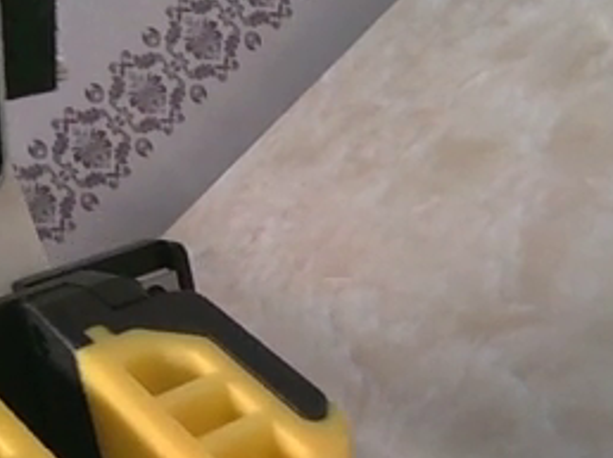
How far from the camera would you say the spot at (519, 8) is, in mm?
Around 620 millimeters
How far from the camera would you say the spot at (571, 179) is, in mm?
Around 465 millimeters
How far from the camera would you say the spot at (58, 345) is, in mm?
Around 144 millimeters
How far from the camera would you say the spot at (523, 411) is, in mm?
Around 375 millimeters
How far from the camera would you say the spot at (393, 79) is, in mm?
Around 657 millimeters
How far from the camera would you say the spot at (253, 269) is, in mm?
Around 588 millimeters
